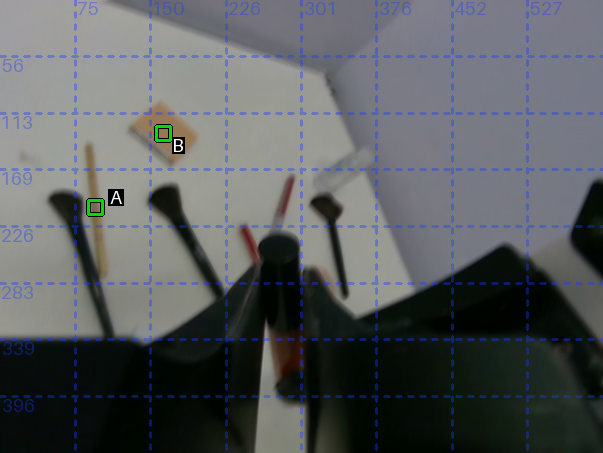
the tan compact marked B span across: 2.7 inches
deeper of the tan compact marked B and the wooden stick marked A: the tan compact
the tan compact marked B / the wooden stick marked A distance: 5.6 inches
